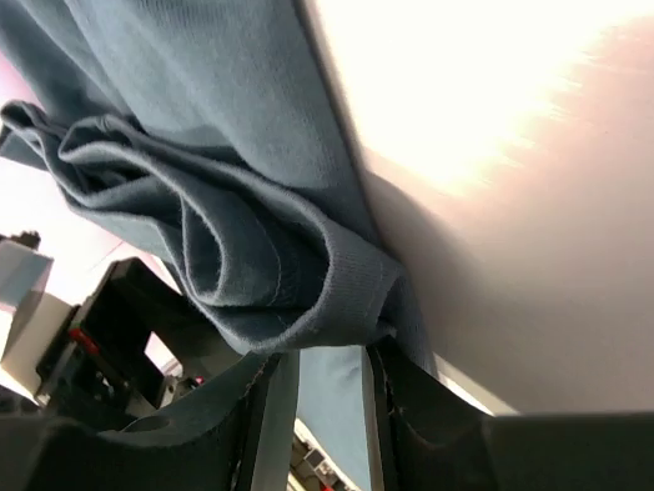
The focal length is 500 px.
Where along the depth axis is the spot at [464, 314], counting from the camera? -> Approximately 0.112m.
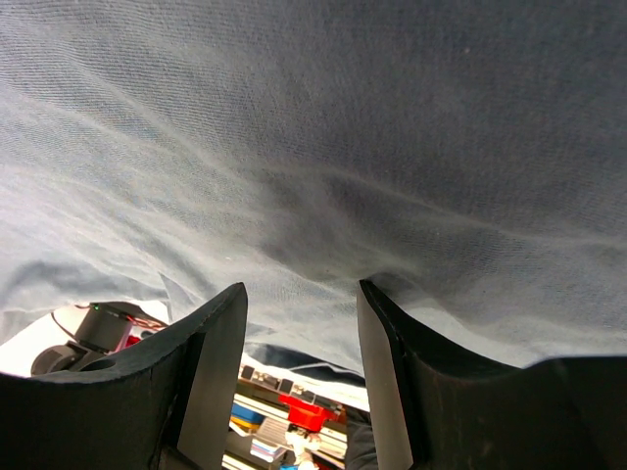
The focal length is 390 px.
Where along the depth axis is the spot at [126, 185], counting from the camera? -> Approximately 0.131m.
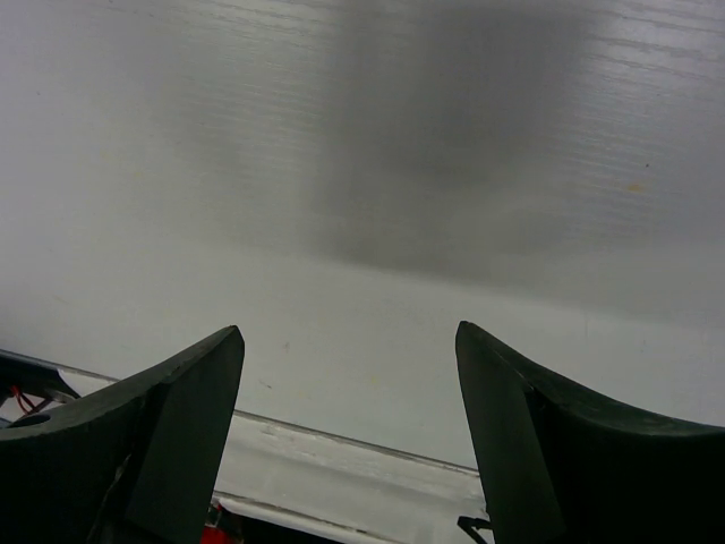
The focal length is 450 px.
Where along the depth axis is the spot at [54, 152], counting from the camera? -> Approximately 0.174m.
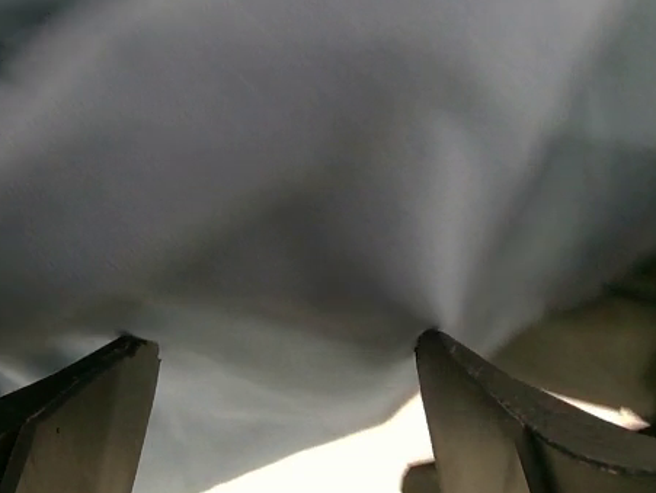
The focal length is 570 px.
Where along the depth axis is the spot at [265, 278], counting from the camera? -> Approximately 0.141m.
